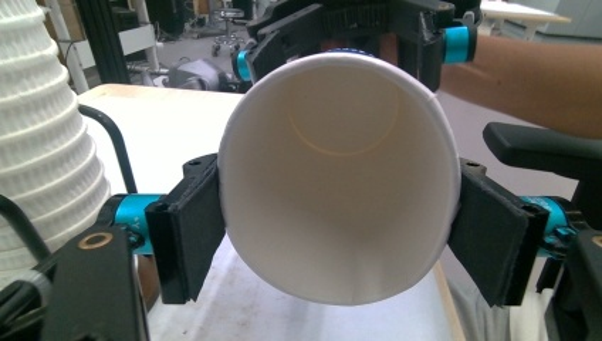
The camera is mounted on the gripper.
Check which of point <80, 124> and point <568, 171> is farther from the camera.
It's point <568, 171>.
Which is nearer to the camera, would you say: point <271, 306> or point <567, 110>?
The closer one is point <271, 306>.
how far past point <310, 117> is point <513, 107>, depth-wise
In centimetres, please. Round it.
17 centimeters, approximately.
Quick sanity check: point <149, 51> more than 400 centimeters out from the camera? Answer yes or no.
No.
